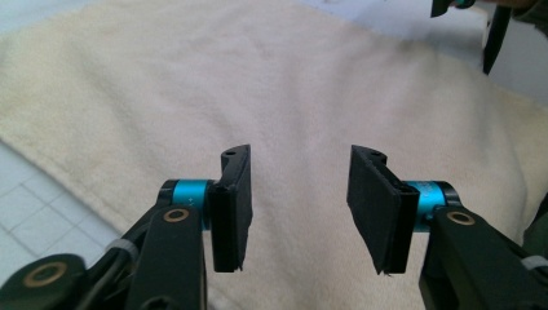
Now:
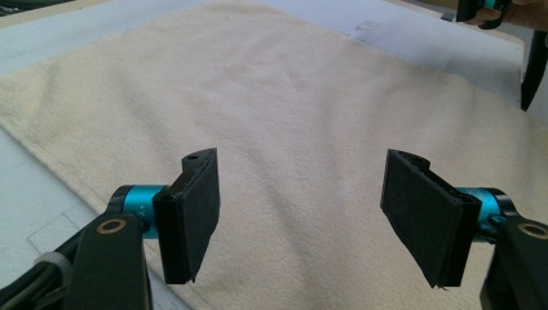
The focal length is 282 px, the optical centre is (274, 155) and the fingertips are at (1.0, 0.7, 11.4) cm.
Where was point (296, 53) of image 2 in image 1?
[263, 25]
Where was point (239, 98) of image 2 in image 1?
[204, 68]
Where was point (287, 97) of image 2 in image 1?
[253, 66]
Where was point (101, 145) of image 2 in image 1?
[60, 116]
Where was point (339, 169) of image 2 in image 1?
[304, 130]
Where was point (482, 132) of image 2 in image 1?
[443, 92]
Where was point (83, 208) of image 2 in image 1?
[43, 178]
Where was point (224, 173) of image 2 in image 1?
[189, 138]
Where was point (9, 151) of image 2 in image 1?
out of view
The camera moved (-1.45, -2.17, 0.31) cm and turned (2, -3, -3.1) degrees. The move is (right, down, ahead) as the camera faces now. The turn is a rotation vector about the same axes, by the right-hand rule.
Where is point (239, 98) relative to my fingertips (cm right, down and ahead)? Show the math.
Match in image 1: (204, 68)
Lens distortion: small
Corrected for the turn = (204, 68) rotated by (-2, 3, 3.1) degrees = (225, 76)
Parallax in y = 76 − 98 = -22 px
Pixels from centre = 76 − 155 = -79 px
Depth = (focal length × move down − pixels from centre × move ahead) ÷ parallax = (282 × (-2.17) − (-79) × 0.31) ÷ (-22) = (-611.94 − (-24.49)) ÷ (-22) = -587.45 ÷ (-22) = 26.7 cm
Right of the camera = (x − centre x) × depth ÷ focal length = (239 − 274) × 26.7 ÷ 282 = -3.3 cm
Down from the camera = (y − centre y) × depth ÷ focal length = (98 − 155) × 26.7 ÷ 282 = -5.4 cm
From the fingertips = (right, down, depth) − fingertips = (-3.3, -5.4, 26.7) − (1.0, 0.7, 11.4) = (-4.3, -6.1, 15.3) cm
If I closed now, would that point be between the fingertips? no
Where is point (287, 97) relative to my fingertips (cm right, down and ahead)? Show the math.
Match in image 1: (253, 66)
Lens distortion: small
Corrected for the turn = (253, 66) rotated by (-2, 3, 3.1) degrees = (272, 76)
Parallax in y = 76 − 97 = -21 px
Pixels from centre = 76 − 155 = -79 px
Depth = (focal length × move down − pixels from centre × move ahead) ÷ parallax = (282 × (-2.17) − (-79) × 0.31) ÷ (-21) = (-611.94 − (-24.49)) ÷ (-21) = -587.45 ÷ (-21) = 28.0 cm
Right of the camera = (x − centre x) × depth ÷ focal length = (287 − 274) × 28.0 ÷ 282 = 1.3 cm
Down from the camera = (y − centre y) × depth ÷ focal length = (97 − 155) × 28.0 ÷ 282 = -5.8 cm
From the fingertips = (right, down, depth) − fingertips = (1.3, -5.8, 28.0) − (1.0, 0.7, 11.4) = (0.3, -6.5, 16.6) cm
If I closed now, would that point be between the fingertips? no
